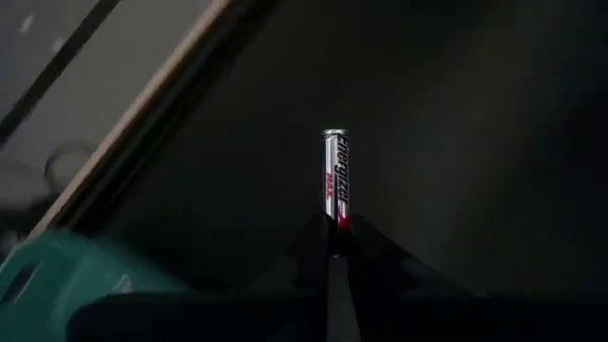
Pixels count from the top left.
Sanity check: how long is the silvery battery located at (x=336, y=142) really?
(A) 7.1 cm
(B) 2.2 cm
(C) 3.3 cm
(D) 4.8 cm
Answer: C
